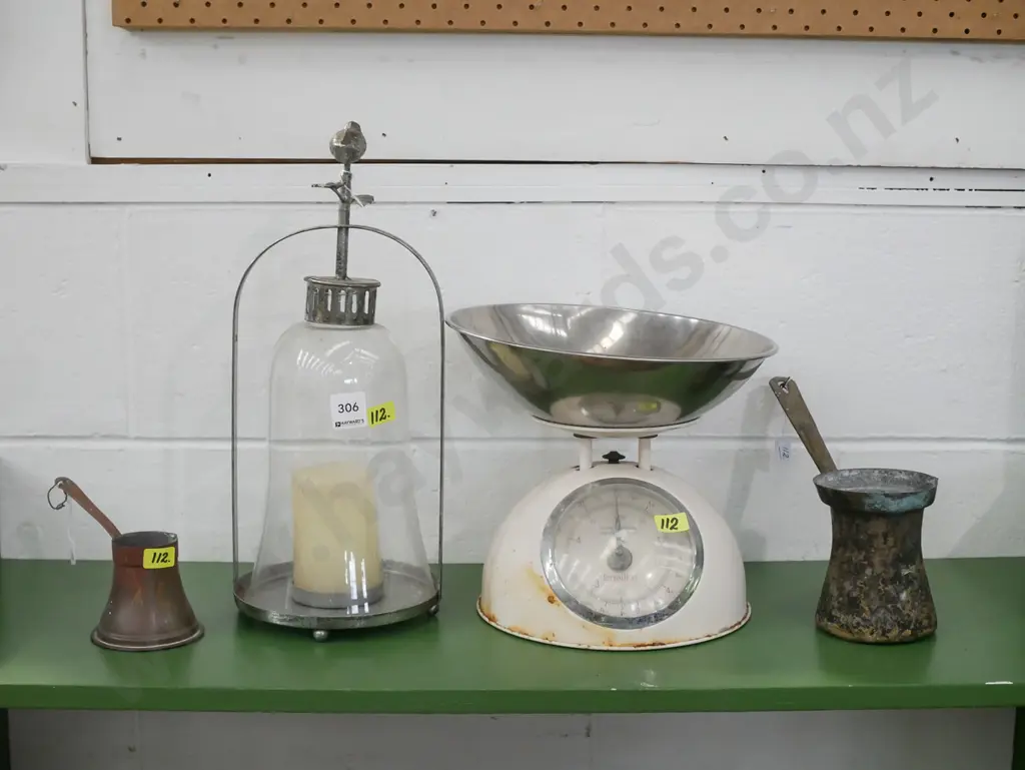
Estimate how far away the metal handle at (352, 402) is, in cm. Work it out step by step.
Endpoints: (345, 222), (342, 630)
Physical span ≈ 30.3 cm
Apparent span = √((345 - 342)² + (630 - 222)²) = 408 px
Focal length ≈ 1480 px
Distance from the camera = focal length · physical span / apparent span = 1480 · 30.3 / 408 = 109.9 cm
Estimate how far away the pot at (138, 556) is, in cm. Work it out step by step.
Endpoints: (71, 479), (126, 651)
Physical span ≈ 13.2 cm
Apparent span = √((126 - 71)² + (651 - 479)²) = 181 px
Distance from the camera = focal length · physical span / apparent span = 1480 · 13.2 / 181 = 107.9 cm
